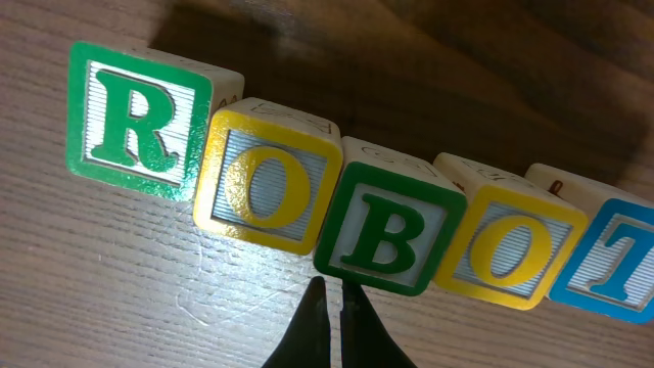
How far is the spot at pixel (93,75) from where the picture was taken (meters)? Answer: I'd say 0.069 m.
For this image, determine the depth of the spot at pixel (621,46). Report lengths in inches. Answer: I'd say 3.7 in.
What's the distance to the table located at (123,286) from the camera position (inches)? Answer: It's roughly 4.8 in from the lens.
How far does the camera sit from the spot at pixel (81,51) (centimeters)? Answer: Roughly 6.7 cm from the viewpoint.
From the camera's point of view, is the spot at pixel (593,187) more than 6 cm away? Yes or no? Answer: yes
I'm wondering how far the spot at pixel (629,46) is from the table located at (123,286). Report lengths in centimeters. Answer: roughly 18.1 cm
